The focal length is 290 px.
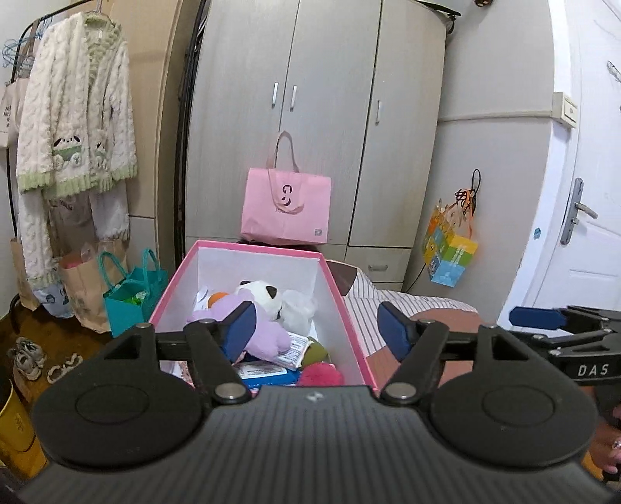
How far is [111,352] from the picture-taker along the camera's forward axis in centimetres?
7.0

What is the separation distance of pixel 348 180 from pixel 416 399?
1157mm

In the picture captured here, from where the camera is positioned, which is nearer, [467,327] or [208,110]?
[467,327]

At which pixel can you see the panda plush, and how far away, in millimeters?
[260, 293], 389 millimeters

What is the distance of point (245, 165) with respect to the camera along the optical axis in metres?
1.066

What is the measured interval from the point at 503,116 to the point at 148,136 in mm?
1375

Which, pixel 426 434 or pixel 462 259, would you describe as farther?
pixel 462 259

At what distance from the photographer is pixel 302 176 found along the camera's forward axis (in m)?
1.060

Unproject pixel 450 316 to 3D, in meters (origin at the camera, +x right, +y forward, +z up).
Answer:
(0.281, 0.540, -0.158)

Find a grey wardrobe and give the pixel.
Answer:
[311, 97]

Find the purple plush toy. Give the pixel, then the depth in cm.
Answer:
(264, 333), 30.4 cm

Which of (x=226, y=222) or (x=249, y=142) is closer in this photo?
(x=249, y=142)

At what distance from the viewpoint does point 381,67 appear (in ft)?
3.368

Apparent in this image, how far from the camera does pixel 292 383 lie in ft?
1.036

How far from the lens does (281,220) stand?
1.031 metres

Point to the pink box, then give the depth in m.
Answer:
[351, 330], 0.289 m

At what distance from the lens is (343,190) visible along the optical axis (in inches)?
46.66

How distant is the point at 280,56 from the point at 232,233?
0.730 m

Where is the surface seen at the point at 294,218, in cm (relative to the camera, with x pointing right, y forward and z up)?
(-7.2, 103.9, 7.8)

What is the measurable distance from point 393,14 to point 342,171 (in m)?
0.765

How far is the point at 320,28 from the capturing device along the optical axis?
921 mm
